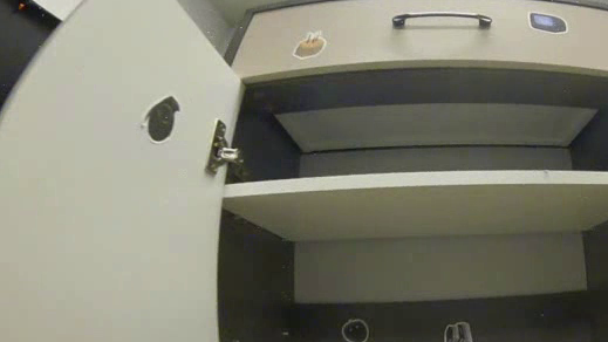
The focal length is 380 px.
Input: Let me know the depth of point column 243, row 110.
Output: roughly 428 mm
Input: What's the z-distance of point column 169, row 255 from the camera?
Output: roughly 279 mm
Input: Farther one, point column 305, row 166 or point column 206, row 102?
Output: point column 305, row 166
